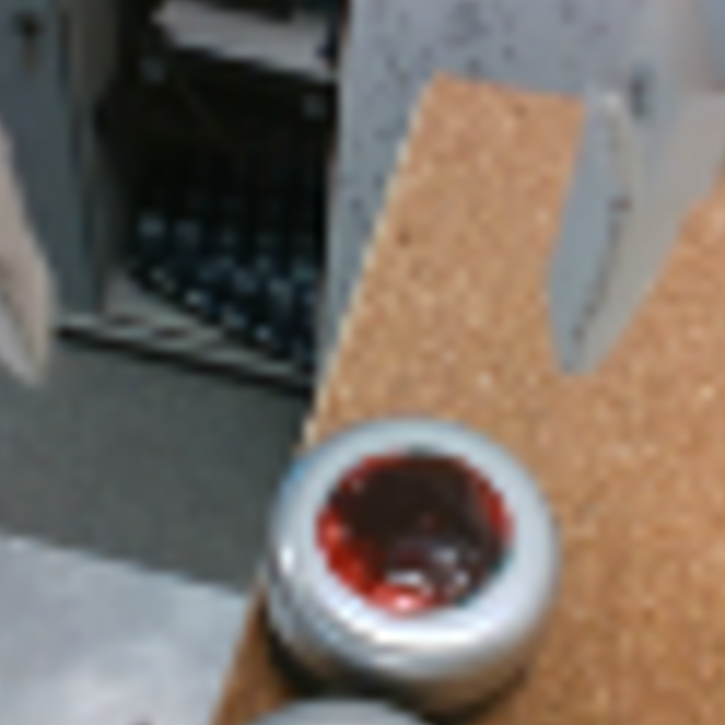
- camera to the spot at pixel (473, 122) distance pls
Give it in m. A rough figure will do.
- roughly 0.4 m
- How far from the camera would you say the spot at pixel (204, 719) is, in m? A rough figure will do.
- roughly 0.7 m
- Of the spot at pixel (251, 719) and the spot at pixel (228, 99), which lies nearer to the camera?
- the spot at pixel (251, 719)
